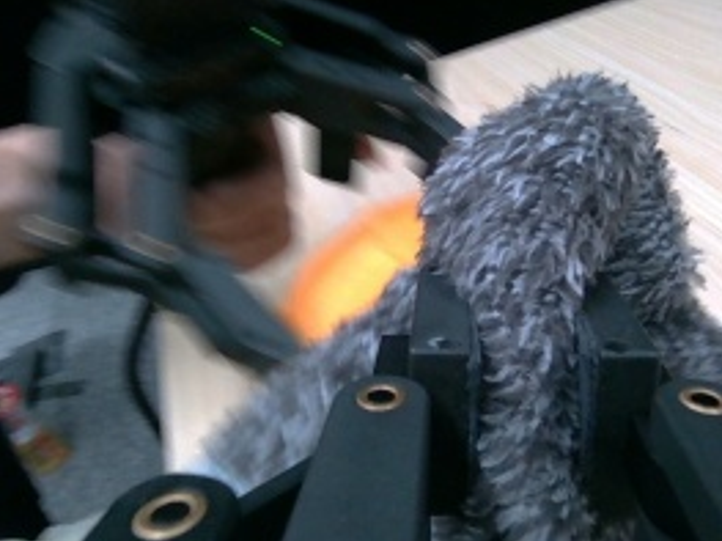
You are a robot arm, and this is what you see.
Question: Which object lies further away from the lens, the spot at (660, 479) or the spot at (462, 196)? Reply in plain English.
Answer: Between the spot at (462, 196) and the spot at (660, 479), the one that lies farther from the camera is the spot at (462, 196).

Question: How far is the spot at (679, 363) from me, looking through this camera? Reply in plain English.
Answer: The range from the camera to the spot at (679, 363) is 8.4 centimeters.

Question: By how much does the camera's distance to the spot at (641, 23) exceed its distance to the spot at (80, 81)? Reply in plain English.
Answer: The distance from the camera to the spot at (641, 23) minus the distance to the spot at (80, 81) comes out to 33.0 centimeters.

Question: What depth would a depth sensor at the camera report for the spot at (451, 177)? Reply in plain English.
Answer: The spot at (451, 177) appears at a camera distance of 8.7 centimeters.

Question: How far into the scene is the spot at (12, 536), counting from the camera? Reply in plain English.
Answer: The scene depth at the spot at (12, 536) is 47.5 centimeters.

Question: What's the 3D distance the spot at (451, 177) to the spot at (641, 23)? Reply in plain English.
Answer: The spot at (451, 177) and the spot at (641, 23) are 52.5 centimeters apart.

